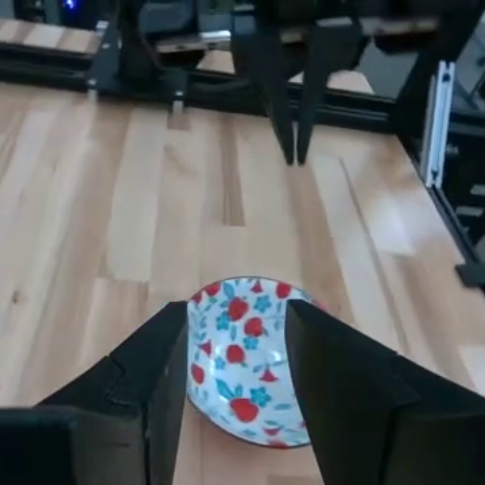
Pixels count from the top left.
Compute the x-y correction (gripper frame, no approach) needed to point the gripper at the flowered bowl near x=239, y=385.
Right by 0.6in, down by 5.6in.

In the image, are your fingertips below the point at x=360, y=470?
No.

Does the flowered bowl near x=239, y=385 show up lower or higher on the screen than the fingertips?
Lower.

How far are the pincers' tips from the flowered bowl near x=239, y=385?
8.4in.

